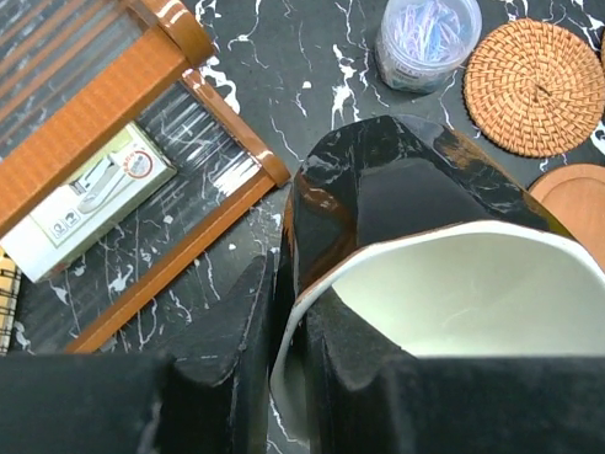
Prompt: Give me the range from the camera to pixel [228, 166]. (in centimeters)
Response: about 33.7 centimeters

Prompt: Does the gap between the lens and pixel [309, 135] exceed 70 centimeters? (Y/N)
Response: N

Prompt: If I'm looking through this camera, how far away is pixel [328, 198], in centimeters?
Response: about 12.9 centimeters

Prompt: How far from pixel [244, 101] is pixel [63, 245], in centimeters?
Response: about 15.3 centimeters

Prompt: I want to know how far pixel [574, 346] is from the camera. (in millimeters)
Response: about 123 millimeters

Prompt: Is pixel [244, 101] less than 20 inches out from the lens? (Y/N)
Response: Y

